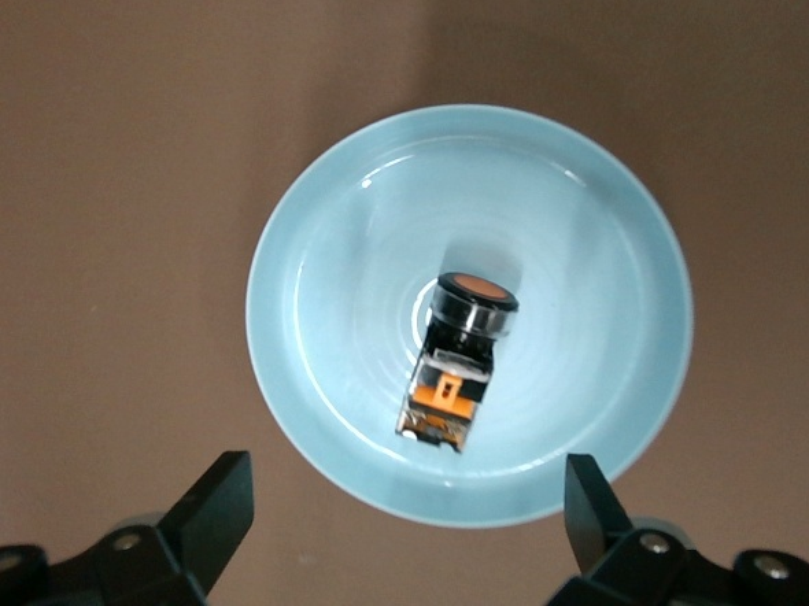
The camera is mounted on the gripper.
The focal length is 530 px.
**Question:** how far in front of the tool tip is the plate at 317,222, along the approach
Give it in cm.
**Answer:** roughly 6.8 cm

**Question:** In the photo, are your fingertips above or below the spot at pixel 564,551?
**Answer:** above

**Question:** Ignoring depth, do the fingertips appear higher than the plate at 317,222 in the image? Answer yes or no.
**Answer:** no

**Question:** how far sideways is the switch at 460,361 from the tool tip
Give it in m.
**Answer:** 0.017 m right

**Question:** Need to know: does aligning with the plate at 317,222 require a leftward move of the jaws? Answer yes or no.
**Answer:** yes

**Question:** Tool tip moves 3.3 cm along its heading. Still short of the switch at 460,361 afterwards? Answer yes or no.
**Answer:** yes

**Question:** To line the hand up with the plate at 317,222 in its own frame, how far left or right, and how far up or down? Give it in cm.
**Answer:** 4.3 cm left, 8.2 cm up

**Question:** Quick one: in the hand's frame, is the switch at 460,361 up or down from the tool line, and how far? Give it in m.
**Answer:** 0.028 m up

